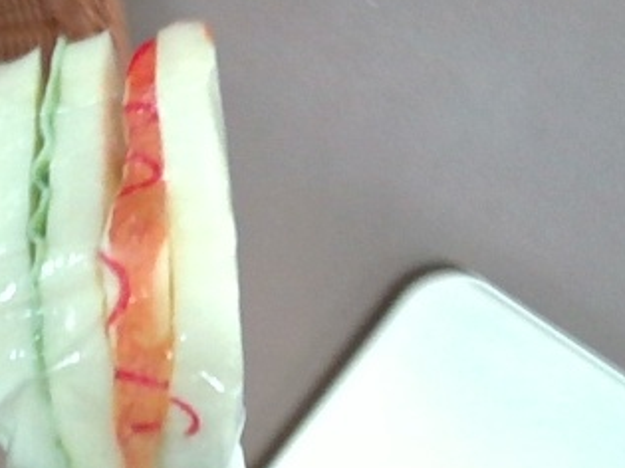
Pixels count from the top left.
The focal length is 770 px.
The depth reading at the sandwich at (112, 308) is 0.128 m.
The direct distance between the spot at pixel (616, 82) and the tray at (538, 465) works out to 0.236 m.
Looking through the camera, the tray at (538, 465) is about 0.503 m away.
